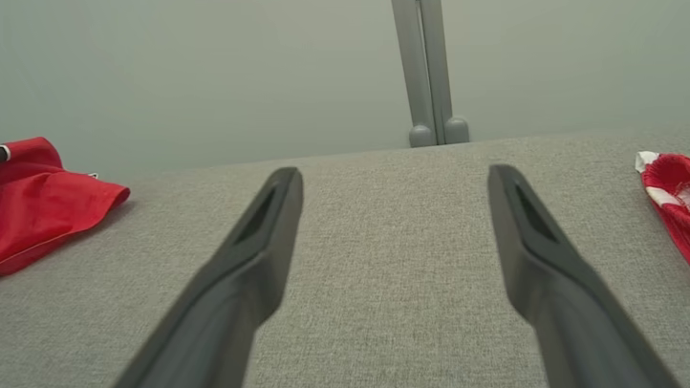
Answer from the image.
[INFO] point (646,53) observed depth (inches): 23
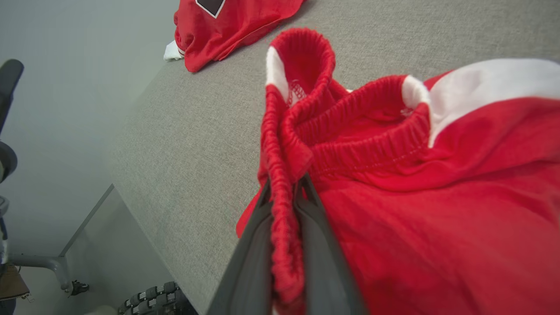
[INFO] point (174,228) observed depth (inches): 9
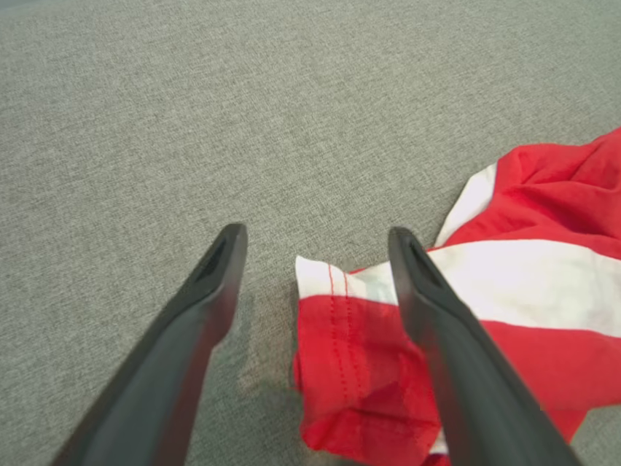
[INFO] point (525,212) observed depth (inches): 6
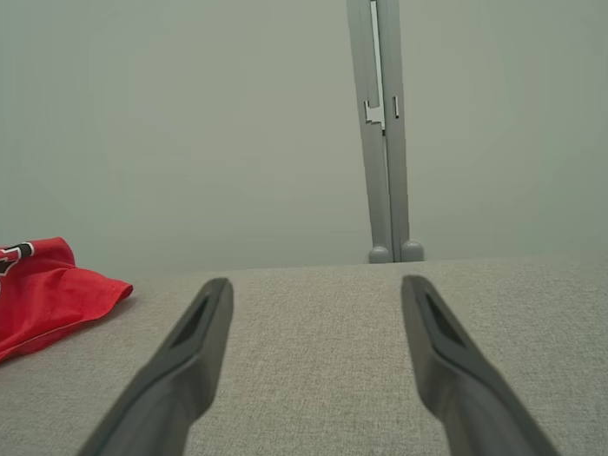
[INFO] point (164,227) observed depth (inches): 31
